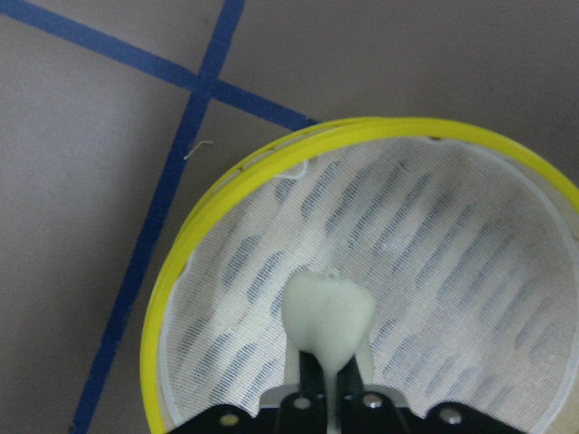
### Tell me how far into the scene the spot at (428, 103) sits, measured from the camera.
about 227mm

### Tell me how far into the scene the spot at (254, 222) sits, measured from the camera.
about 201mm

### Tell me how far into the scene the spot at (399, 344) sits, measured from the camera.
about 225mm

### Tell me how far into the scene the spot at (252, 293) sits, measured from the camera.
about 209mm

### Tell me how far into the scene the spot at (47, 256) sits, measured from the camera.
about 222mm

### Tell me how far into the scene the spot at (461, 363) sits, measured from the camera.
about 229mm

